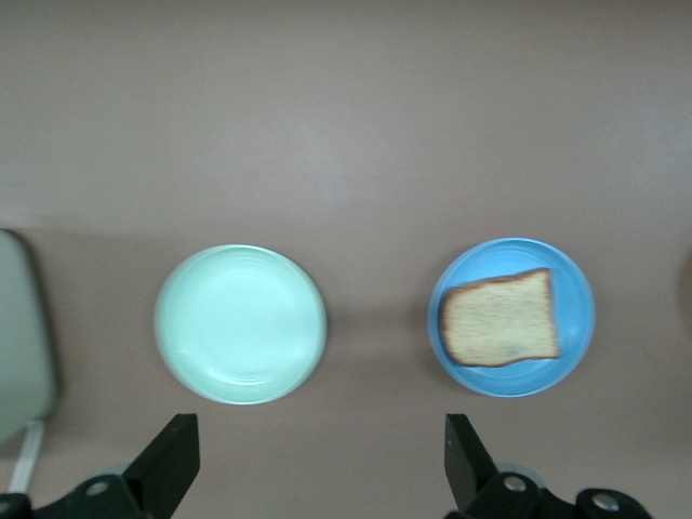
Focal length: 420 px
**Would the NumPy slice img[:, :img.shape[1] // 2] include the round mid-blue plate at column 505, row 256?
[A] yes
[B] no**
[B]

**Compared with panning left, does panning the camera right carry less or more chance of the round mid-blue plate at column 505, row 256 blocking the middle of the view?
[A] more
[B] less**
[A]

